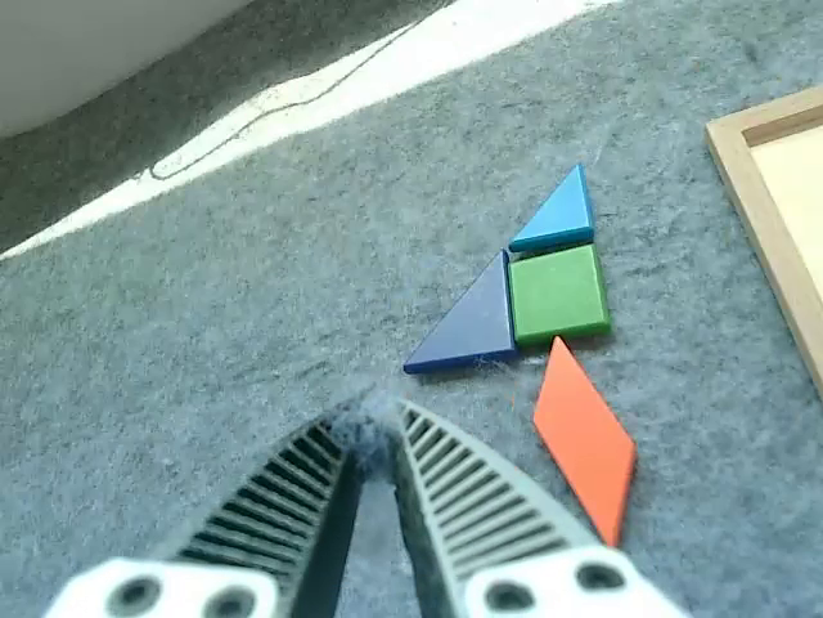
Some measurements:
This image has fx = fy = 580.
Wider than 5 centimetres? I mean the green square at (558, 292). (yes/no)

no

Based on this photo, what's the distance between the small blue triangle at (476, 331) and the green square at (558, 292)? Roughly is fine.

3 centimetres

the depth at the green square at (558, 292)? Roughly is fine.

22 centimetres

